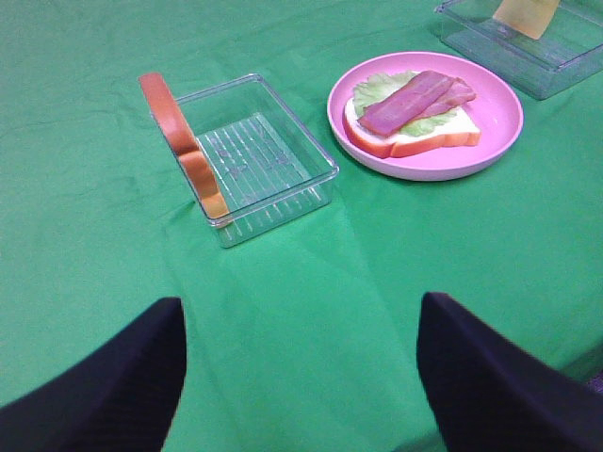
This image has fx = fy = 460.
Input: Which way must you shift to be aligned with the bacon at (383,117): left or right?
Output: Right
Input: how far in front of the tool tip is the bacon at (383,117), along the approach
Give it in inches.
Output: About 15.7 inches
